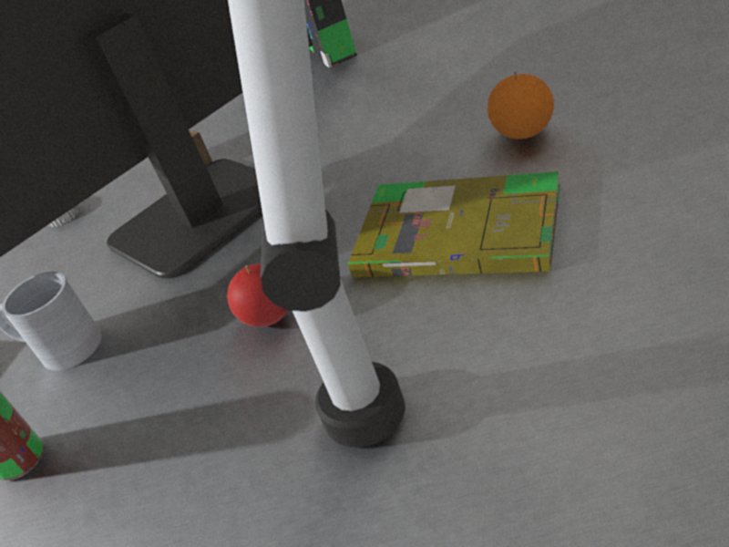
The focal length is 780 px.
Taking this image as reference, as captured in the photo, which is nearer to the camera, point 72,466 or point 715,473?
point 715,473

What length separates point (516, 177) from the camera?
2.968 feet

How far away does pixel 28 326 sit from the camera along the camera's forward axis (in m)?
0.842

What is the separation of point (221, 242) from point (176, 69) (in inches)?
8.71

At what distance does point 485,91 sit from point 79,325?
635mm

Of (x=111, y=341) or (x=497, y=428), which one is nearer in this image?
(x=497, y=428)

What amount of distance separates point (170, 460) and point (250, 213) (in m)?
0.379

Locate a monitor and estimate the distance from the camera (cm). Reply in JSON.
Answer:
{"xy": [117, 115], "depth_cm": 93.0}

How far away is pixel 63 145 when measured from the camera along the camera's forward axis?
2.936 ft

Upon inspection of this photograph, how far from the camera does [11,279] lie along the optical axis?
1066mm

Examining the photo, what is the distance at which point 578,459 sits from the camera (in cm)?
62.5

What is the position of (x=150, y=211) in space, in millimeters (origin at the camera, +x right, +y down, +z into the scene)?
(-299, -87, 1087)

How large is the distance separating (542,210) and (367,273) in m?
0.203

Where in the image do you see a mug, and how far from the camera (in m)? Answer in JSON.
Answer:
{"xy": [53, 324], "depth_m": 0.848}

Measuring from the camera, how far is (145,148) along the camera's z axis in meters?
0.961

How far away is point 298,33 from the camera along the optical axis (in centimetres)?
47.4

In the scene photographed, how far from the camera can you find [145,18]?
919mm

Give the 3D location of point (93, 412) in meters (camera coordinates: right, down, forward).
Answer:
(-0.285, 0.146, 0.818)

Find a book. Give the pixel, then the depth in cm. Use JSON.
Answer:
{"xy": [459, 227], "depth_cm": 86.1}

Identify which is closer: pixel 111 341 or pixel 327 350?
pixel 327 350
